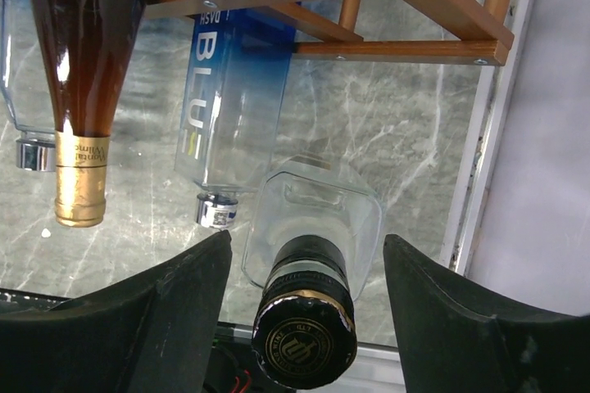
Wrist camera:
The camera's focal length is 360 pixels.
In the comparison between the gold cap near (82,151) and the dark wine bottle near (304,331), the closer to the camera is the dark wine bottle.
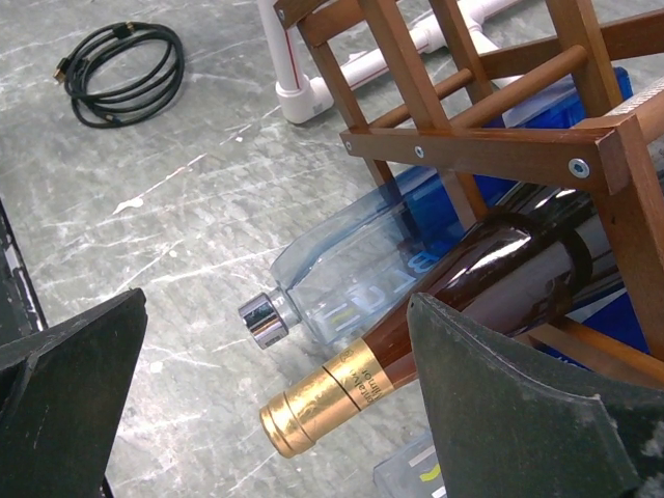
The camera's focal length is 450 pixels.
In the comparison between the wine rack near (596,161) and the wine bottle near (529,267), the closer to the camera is the wine rack.
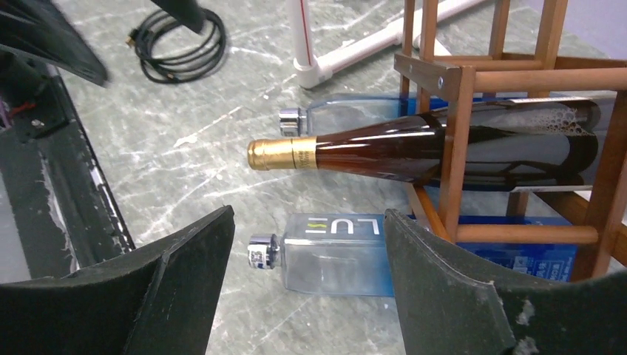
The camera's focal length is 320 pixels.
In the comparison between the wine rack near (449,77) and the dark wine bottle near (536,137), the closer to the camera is the wine rack.
